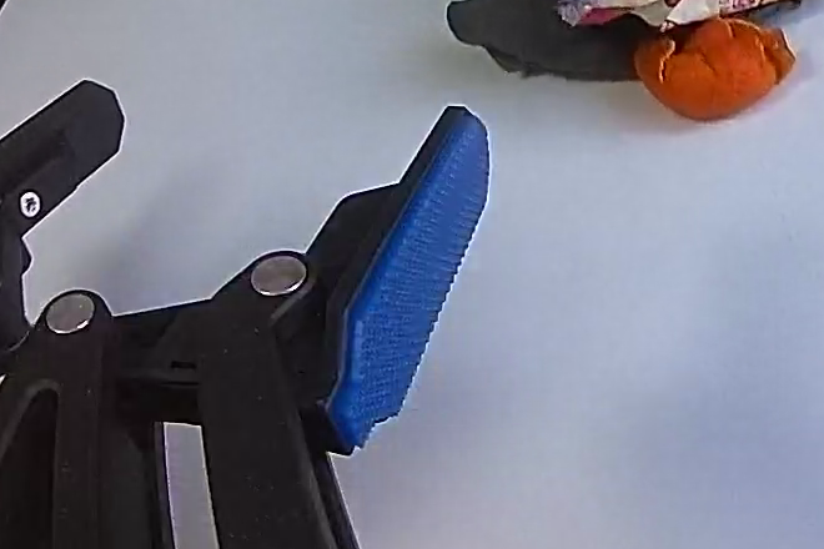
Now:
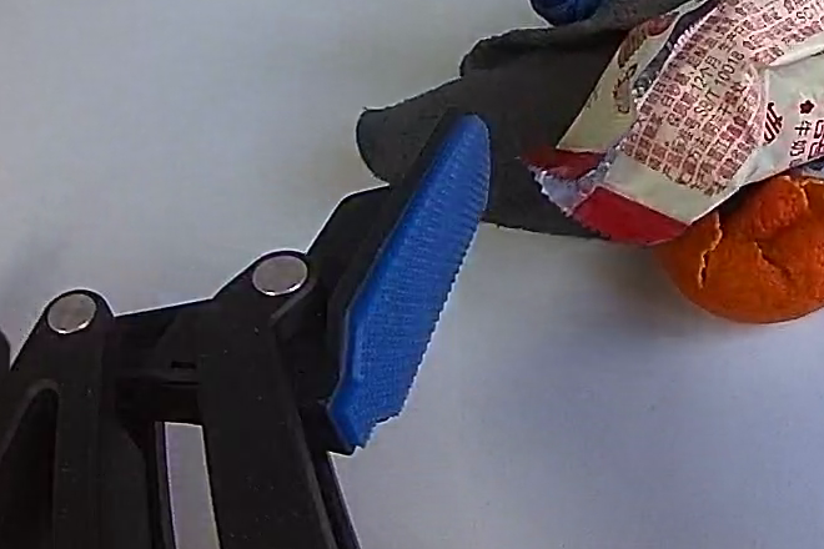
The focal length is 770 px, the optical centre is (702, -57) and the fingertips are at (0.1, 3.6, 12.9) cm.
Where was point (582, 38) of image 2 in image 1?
out of view
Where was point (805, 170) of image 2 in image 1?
[731, 15]
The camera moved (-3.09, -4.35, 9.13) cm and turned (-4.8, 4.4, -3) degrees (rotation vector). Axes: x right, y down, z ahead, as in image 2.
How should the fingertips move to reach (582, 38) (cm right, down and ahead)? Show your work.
Match in image 1: out of view, so can't triangulate
Estimated depth ≈ 15.5 cm
Right of the camera = (x - centre x) · depth / focal length = (582 - 702) · 15.5 / 770 = -2.4 cm
Down from the camera = (y - centre y) · depth / focal length = (38 - (-57)) · 15.5 / 770 = 1.9 cm
Offset = (right, down, depth) - fingertips = (-2.4, 1.9, 15.5) - (0.1, 3.6, 12.9) = (-2.5, -1.7, 2.6) cm
Would closing now pinch that exact spot? no
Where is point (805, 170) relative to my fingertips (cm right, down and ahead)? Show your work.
Match in image 1: (731, 15)
Lens distortion: small
Corrected for the turn = (731, 15) rotated by (4.8, -4.4, 3) degrees = (670, -50)
Disparity in y = -50 - 170 = -220 px
Pixels from centre = -50 - (-57) = 7 px
Depth = (focal length · move down - pixels from centre · move ahead) / disparity = (770 · (-4.35) - 7 · 9.13) / (-220) = (-3349.5 - 63.91) / (-220) = -3413.41 / (-220) = 15.5 cm
Right of the camera ≈ 2.2 cm
Down from the camera ≈ 4.7 cm
Offset = (right, down, depth) - fingertips = (2.2, 4.7, 15.5) - (0.1, 3.6, 12.9) = (2.1, 1.1, 2.6) cm
Would closing now pinch that exact spot? no
